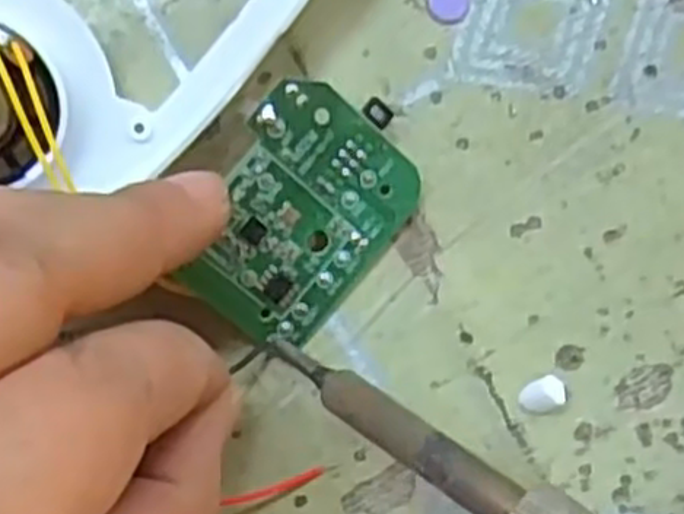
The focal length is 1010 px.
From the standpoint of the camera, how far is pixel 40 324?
0.431 ft

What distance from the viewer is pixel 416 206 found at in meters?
0.188

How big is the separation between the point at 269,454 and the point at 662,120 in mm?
96

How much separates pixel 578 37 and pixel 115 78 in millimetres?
86

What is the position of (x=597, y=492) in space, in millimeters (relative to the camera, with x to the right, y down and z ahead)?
(47, 44, 183)

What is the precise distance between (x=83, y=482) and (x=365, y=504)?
0.235 feet

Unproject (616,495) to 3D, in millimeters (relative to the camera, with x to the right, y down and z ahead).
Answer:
(51, 44, 183)

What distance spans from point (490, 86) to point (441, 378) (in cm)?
5.5

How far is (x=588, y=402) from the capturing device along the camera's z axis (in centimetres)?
18.5

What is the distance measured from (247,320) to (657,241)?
0.077 m

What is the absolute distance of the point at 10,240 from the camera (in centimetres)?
13.4

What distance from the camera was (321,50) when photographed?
0.629 ft

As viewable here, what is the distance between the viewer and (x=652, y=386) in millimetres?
186

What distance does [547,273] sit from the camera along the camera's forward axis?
188 millimetres

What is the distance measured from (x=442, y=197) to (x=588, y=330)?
1.43 inches

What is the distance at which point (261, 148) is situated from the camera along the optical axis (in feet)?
0.578

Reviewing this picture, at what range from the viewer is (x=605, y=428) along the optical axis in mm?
185

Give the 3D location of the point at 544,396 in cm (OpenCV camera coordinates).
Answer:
(3.6, 2.5, 18.1)
